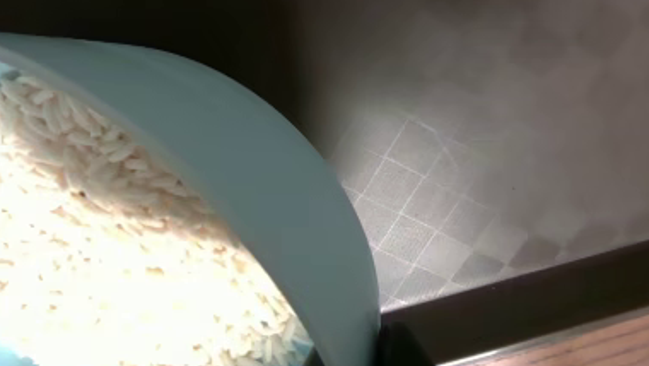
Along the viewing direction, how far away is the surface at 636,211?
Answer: That's 15.4 centimeters.
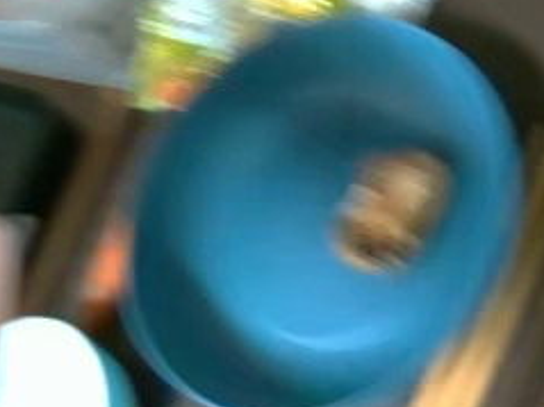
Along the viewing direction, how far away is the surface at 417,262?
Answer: That's 35.4 centimeters.
